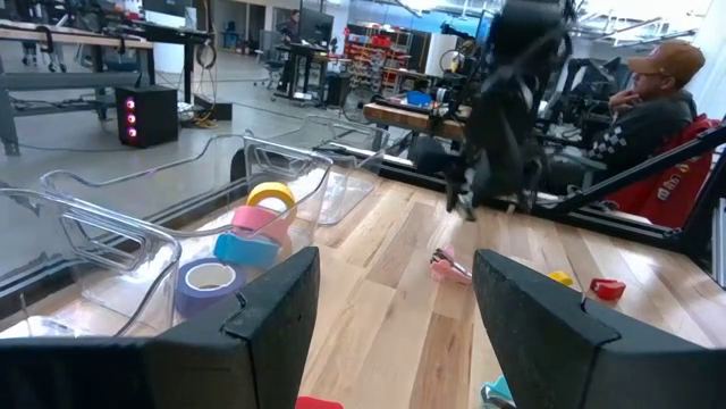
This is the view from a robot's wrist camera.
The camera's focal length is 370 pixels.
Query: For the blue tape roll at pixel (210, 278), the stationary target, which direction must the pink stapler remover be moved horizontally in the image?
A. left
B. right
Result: A
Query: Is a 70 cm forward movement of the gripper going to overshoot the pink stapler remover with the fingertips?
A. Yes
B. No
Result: A
